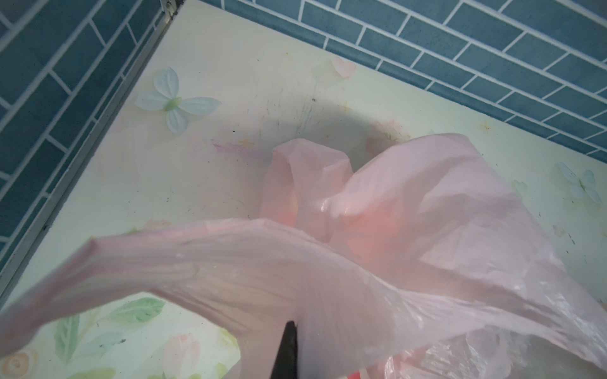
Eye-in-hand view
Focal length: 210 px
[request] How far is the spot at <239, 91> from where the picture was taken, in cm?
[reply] 36.5 cm.
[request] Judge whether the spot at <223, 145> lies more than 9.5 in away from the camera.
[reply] Yes.
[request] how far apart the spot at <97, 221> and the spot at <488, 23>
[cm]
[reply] My estimate is 66.9 cm.
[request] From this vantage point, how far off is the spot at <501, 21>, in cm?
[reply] The spot at <501, 21> sits about 36.3 cm away.
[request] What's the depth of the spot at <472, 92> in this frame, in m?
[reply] Maybe 0.474 m.
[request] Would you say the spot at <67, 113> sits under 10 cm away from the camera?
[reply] No.
